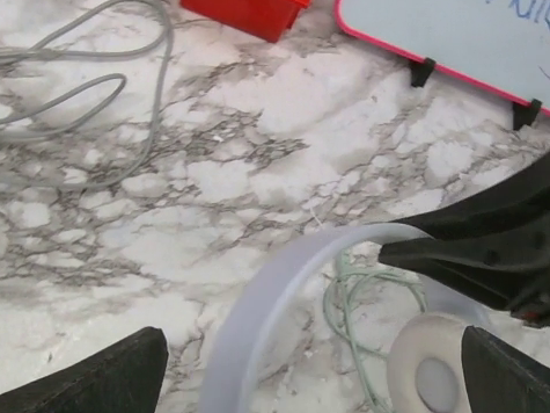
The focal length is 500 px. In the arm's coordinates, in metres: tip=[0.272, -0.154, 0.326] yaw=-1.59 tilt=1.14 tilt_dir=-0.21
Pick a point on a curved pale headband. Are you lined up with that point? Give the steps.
Curved pale headband: at (235, 366)
Spot straight below the gripper: (259, 352)
Offset right in the picture ≈ -0.009 m
Offset up in the picture ≈ -0.005 m
Picture right, in the arm's axes = (cos(yaw), sin(yaw)) = (cos(-1.59), sin(-1.59)) = (-0.019, -1.000)
Picture up, in the arm's axes = (-sin(yaw), cos(yaw)) = (1.000, -0.019)
Move = offset right * picture right + offset up * picture up = -0.009 * (-0.019, -1.000) + (-0.005) * (1.000, -0.019) = (-0.005, 0.009) m
New position = tip + move = (0.272, -0.154) + (-0.005, 0.009) = (0.267, -0.145) m
Length of the move = sqrt((-0.005)^2 + 0.009^2) = 0.010 m
Lined up (within 0.02 m)? 0.010 < 0.02, so yes
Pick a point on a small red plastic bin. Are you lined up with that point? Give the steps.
Small red plastic bin: at (258, 12)
Spot straight below the gripper: (259, 352)
Offset right in the picture ≈ 0.038 m
Offset up in the picture ≈ 0.338 m
Picture right, in the arm's axes = (cos(yaw), sin(yaw)) = (cos(-1.59), sin(-1.59)) = (-0.019, -1.000)
Picture up, in the arm's axes = (-sin(yaw), cos(yaw)) = (1.000, -0.019)
Move = offset right * picture right + offset up * picture up = 0.038 * (-0.019, -1.000) + 0.338 * (1.000, -0.019) = (0.337, -0.044) m
New position = tip + move = (0.272, -0.154) + (0.337, -0.044) = (0.609, -0.198) m
Length of the move = sqrt(0.337^2 + (-0.044)^2) = 0.340 m
Lined up (within 0.02 m)? 0.340 >= 0.02, so no
